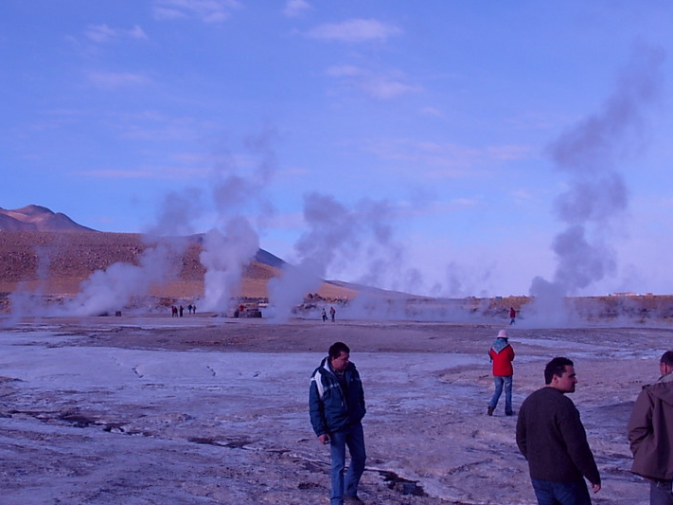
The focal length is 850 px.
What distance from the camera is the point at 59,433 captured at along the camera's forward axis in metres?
12.9

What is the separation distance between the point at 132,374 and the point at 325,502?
525 inches

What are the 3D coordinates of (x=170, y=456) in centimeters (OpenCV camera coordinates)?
(-218, 268, 1126)

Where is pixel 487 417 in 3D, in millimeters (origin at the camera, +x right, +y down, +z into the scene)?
(2565, 2808, 14521)

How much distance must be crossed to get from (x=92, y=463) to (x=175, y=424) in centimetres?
335

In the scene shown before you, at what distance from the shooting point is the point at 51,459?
1081 centimetres

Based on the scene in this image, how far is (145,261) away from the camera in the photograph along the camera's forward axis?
245 feet

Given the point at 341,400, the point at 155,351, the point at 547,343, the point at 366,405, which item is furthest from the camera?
the point at 547,343

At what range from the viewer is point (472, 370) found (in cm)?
2195

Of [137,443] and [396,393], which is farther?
[396,393]

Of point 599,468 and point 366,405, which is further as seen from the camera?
point 366,405

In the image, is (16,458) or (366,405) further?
(366,405)

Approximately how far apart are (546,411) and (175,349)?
25.6m

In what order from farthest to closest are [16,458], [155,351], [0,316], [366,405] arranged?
[0,316] > [155,351] > [366,405] > [16,458]

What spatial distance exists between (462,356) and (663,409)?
20639 millimetres

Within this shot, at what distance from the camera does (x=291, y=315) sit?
68.7 metres

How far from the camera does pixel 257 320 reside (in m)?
57.0

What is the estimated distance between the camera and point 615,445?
40.7 ft

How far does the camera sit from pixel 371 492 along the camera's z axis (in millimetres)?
9632

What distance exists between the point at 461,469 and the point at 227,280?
70.0 m

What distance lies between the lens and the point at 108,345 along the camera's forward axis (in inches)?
1258

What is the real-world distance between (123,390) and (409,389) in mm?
6128

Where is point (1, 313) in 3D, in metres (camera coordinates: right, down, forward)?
(-29.40, 5.32, 75.08)
